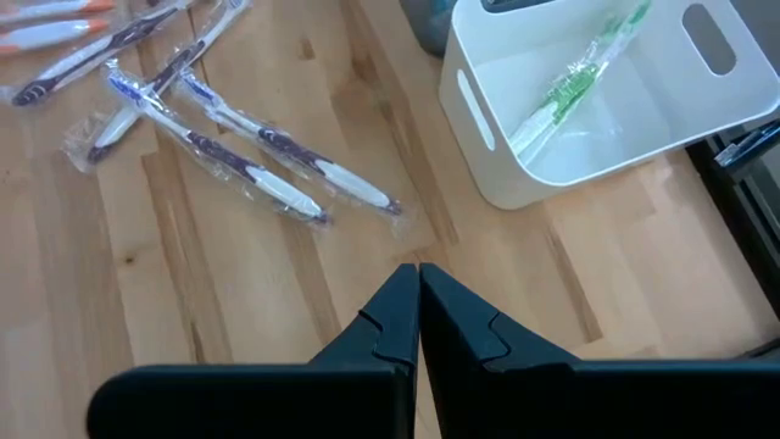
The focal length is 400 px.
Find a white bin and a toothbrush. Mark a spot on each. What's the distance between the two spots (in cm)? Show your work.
White bin: at (662, 103), depth: about 32.8 cm
Toothbrush: at (266, 135), depth: about 29.6 cm
Difference in the image plane: about 32.2 cm
Depth difference = 32.8 - 29.6 = 3.2 cm
Total distance = sqrt(difference in the image plane^2 + depth difference^2) = sqrt(32.2^2 + 3.2^2) = 32.4 cm
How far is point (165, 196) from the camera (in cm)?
28.1
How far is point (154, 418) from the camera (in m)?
0.035
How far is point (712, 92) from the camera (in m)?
0.290
